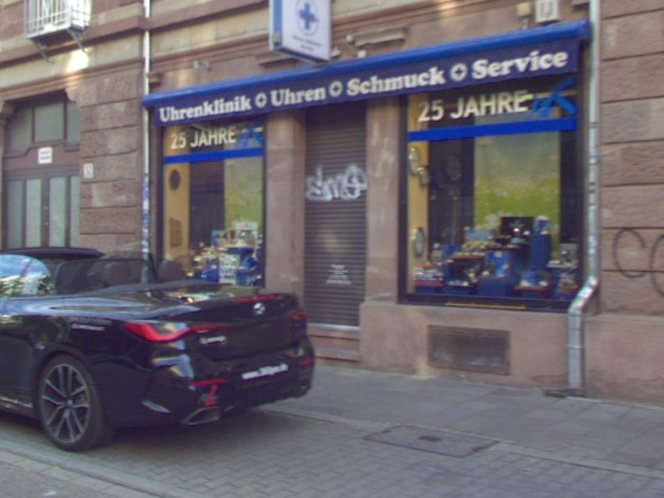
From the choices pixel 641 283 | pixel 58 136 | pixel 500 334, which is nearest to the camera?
pixel 641 283

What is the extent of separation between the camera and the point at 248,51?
392 inches

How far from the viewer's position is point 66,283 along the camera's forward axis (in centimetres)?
638

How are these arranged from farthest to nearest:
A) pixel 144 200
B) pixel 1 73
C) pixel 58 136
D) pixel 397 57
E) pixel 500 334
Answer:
pixel 58 136 > pixel 1 73 > pixel 144 200 > pixel 397 57 > pixel 500 334

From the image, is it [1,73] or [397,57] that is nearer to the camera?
[397,57]

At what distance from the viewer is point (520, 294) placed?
8442 mm

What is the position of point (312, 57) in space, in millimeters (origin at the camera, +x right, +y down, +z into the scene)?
(-215, -1993, 9006)

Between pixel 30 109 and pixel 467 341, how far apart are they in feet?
26.2

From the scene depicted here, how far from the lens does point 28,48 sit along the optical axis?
39.9ft

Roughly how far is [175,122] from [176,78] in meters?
0.63

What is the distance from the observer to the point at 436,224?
9420 millimetres

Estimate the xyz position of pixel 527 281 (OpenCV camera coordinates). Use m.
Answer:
(1.90, 0.30, 8.56)

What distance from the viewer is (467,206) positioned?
9.67 m

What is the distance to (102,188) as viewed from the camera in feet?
37.0

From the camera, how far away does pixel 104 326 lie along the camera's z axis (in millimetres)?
5349

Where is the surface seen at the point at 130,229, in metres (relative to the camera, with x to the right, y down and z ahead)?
(-2.66, -0.24, 10.95)

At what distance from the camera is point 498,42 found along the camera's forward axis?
7.88 metres

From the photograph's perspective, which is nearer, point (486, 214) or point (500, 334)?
point (500, 334)

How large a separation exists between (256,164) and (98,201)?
2337mm

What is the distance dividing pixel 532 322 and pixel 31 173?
8261mm

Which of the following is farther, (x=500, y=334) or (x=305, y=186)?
(x=305, y=186)

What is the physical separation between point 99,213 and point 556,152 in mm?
6073

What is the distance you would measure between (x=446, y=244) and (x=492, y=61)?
2.17m
